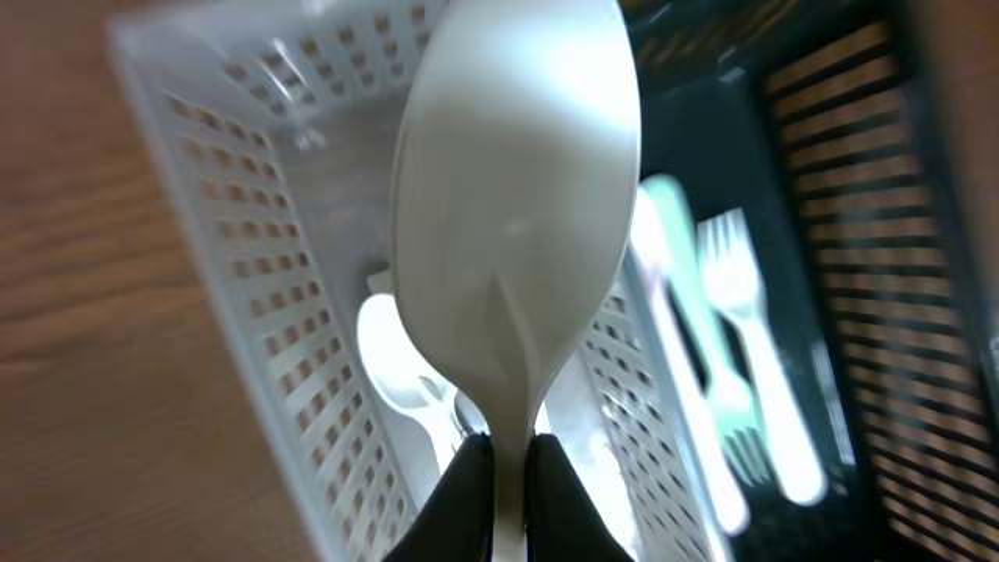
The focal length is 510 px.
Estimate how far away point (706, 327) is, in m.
0.253
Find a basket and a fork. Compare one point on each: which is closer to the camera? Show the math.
Basket: pixel (266, 80), depth ≈ 18.6 cm
Fork: pixel (729, 267), depth ≈ 25.3 cm
Comparison: 18.6 < 25.3
Closer to the camera: basket
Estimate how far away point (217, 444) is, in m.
0.239
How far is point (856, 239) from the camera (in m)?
0.222
